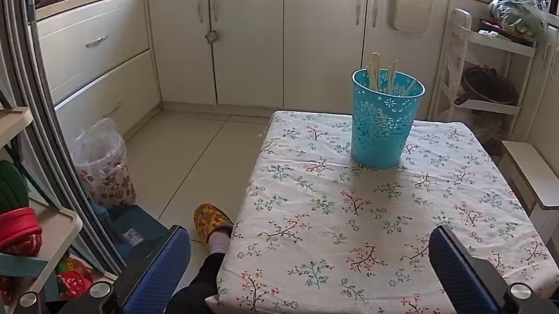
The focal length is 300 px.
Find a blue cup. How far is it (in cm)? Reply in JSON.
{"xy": [383, 117], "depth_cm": 48.0}
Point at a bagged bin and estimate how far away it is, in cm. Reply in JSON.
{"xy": [97, 152], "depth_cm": 82.7}
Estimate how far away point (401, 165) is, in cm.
55.7
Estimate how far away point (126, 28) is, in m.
1.146
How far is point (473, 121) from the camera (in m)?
1.156
